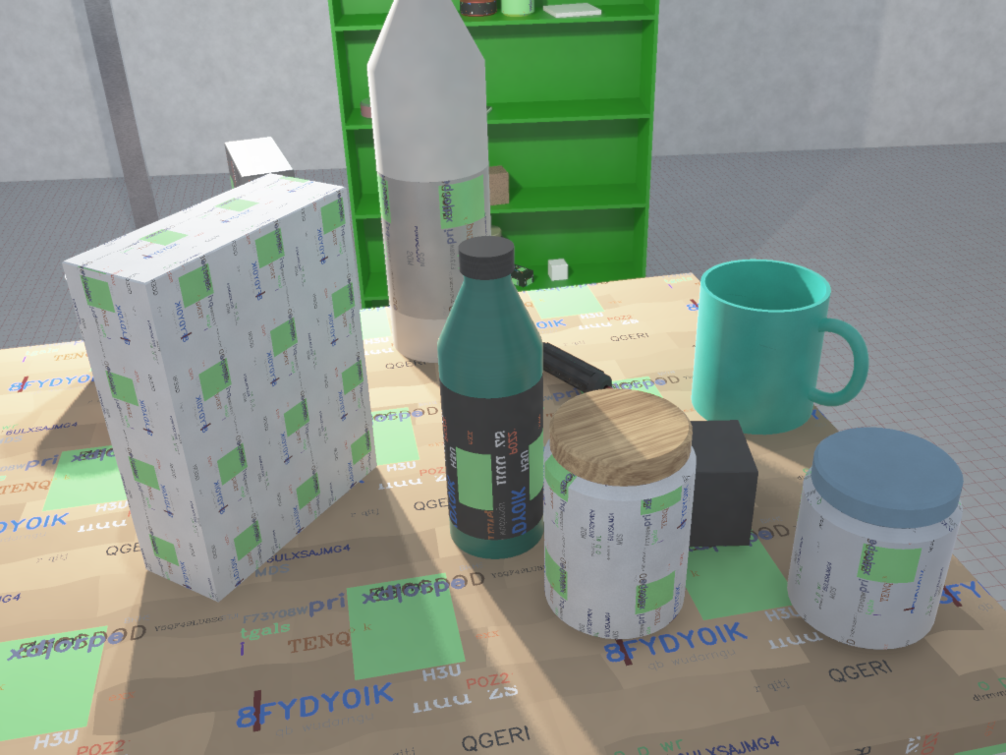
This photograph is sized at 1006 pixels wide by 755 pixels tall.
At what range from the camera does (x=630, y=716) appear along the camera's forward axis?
1.591 feet

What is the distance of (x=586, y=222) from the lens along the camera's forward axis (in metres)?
2.56

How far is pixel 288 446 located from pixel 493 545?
5.41 inches

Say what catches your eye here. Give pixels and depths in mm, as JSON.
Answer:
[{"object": "mug", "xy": [766, 346], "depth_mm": 664}, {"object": "box", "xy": [230, 374], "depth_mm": 527}]

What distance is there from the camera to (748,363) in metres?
0.67

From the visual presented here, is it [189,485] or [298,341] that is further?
[298,341]

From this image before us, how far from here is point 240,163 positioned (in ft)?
2.25

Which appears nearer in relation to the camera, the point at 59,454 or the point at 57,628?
the point at 57,628

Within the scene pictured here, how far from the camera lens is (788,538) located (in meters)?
0.60

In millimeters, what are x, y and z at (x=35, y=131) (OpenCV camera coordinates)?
(-1928, -1015, 4005)

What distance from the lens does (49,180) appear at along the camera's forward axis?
410.4 centimetres

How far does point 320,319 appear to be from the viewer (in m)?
0.58

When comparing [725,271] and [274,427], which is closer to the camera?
[274,427]

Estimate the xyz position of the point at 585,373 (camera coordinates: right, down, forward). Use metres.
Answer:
(0.063, -0.003, 0.745)

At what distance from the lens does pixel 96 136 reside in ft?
13.21

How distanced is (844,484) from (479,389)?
194 mm

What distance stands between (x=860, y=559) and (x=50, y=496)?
515 millimetres

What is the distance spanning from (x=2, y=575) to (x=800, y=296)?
0.57 m
